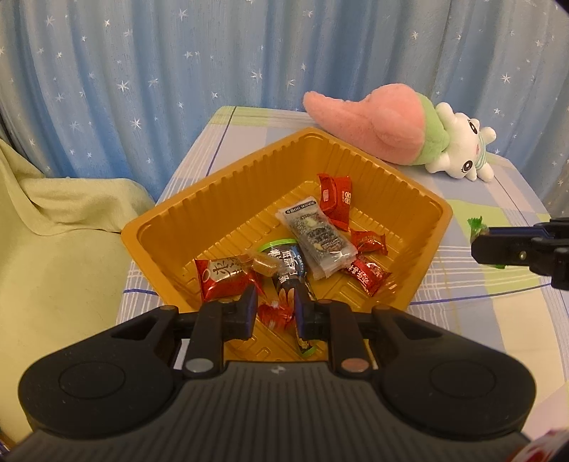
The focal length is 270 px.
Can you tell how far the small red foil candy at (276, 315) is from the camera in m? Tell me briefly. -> It's about 0.217 m away.
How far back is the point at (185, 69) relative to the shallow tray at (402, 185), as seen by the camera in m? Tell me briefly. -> I'd say 0.238 m.
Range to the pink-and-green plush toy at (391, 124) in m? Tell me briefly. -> It's roughly 0.329 m from the lens.
